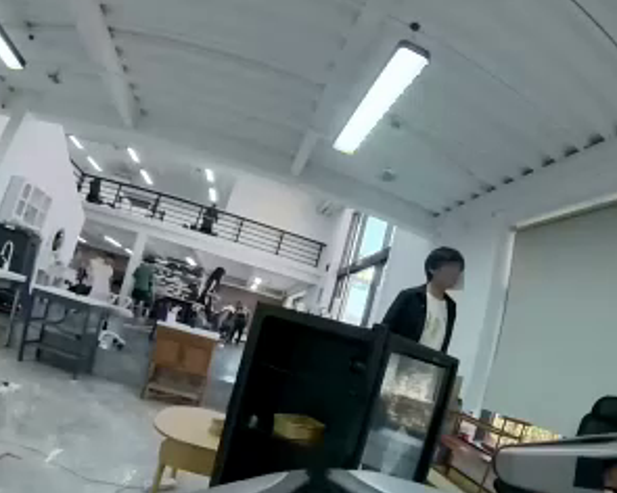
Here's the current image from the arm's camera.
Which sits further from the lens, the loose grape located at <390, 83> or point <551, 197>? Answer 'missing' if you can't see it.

missing

